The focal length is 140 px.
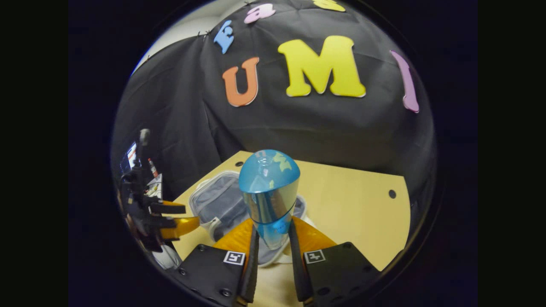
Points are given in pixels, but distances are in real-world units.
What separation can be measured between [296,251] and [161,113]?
108.9 centimetres

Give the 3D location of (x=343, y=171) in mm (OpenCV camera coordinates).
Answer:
(321, 27, 568)

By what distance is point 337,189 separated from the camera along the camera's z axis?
493 mm

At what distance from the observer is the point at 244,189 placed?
0.230 feet

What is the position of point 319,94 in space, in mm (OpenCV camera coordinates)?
(210, -358, 515)

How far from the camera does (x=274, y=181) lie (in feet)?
0.23

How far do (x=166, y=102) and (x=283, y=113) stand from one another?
30.43 inches

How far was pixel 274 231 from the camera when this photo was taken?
94 mm

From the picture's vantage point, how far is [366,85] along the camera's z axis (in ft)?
1.22

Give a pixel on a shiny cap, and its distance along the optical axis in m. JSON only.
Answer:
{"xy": [269, 192], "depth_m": 0.067}

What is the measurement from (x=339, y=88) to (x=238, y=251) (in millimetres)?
640

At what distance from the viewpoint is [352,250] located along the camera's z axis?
62mm

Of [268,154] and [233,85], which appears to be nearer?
[268,154]

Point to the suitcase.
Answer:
[213,200]

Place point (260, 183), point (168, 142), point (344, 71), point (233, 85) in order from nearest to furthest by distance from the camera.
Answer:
1. point (260, 183)
2. point (344, 71)
3. point (233, 85)
4. point (168, 142)

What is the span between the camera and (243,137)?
0.78 m

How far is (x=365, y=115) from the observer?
46.0 cm

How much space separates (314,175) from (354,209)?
259 mm

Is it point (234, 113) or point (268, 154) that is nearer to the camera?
point (268, 154)
